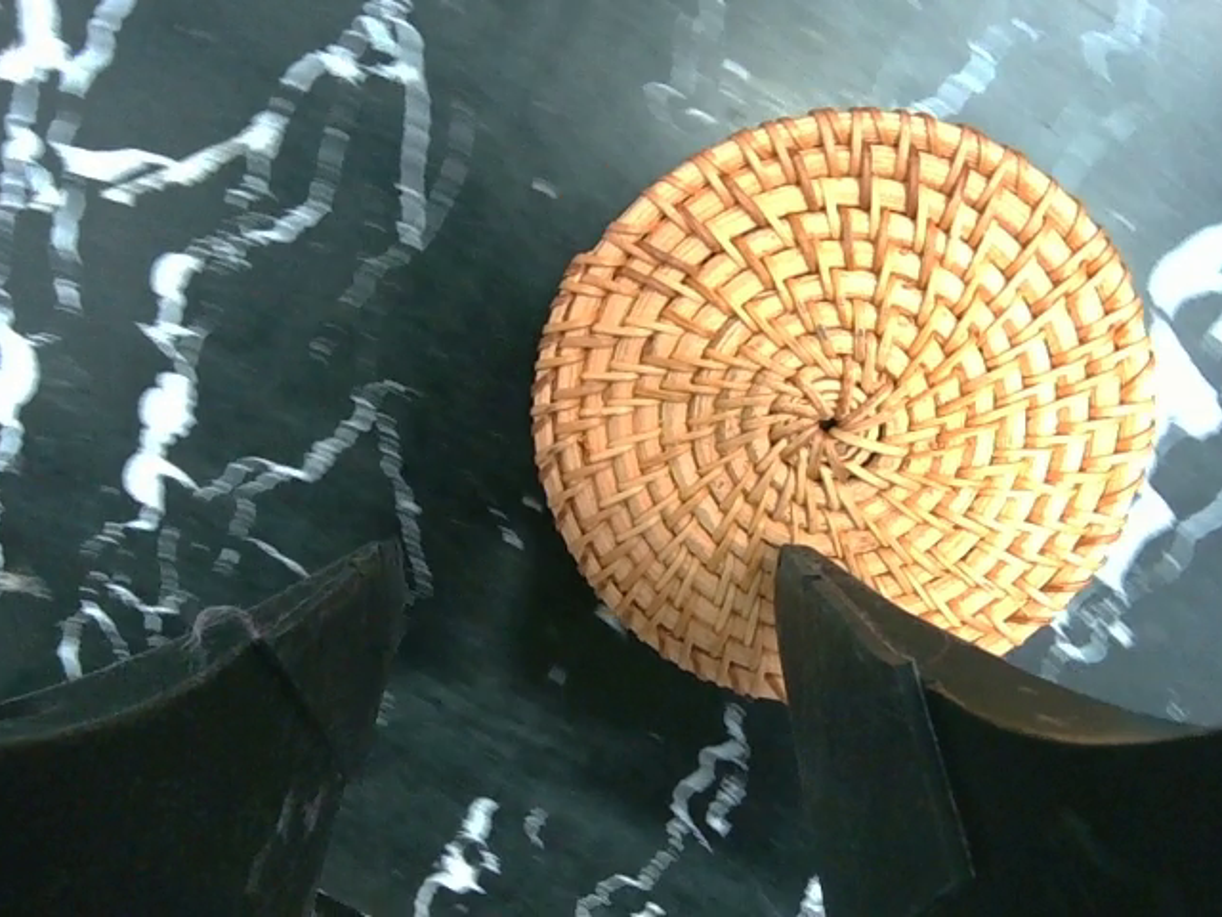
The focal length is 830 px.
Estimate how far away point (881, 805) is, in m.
0.09
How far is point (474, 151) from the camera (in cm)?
14.6
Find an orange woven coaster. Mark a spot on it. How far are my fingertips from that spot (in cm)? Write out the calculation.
Where the fingertips would meet: pixel (582, 565), depth ≈ 14.9 cm
Orange woven coaster: pixel (846, 363), depth ≈ 14.1 cm
Ahead = object depth - fingertip depth = 14.1 - 14.9 = -0.8 cm
Right of the fingertips ≈ 4.6 cm
Down from the fingertips ≈ -3.5 cm
Straight-line distance = √(ahead² + right² + down²) = √((-0.8)² + 4.6² + (-3.5)²) = 5.8 cm
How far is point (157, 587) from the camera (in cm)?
17.4
